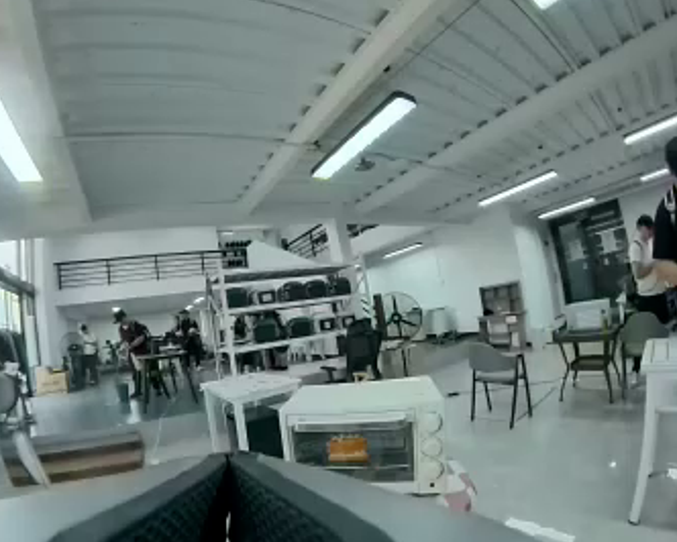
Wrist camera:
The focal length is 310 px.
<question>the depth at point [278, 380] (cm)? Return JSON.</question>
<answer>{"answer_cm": 243}</answer>
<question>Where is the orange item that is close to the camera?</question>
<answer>Inside the white toaster oven</answer>
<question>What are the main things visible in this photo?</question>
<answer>A white toaster oven, metal shelves, chairs, tables, a large fan, ceiling lights and several people are in view.</answer>
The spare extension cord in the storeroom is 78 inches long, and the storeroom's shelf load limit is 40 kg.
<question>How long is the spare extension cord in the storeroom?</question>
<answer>The spare extension cord is 78 inches long.</answer>
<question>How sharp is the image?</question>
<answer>The image is soft and a bit blurry, with little fine detail in the background.</answer>
